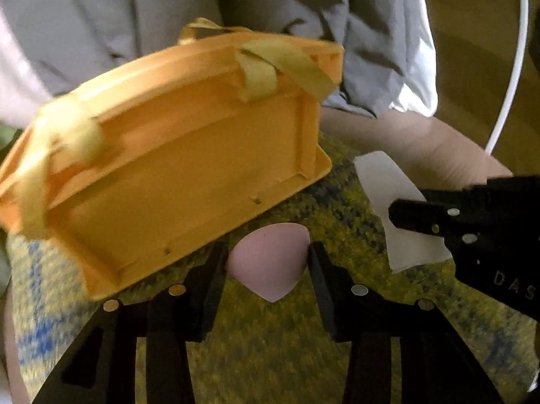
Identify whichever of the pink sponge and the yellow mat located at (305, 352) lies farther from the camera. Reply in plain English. Of the pink sponge and the yellow mat, the more remote from the camera is the yellow mat.
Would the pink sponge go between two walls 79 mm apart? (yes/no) Yes
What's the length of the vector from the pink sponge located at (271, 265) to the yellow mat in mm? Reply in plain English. From the pink sponge to the yellow mat it is 85 mm.
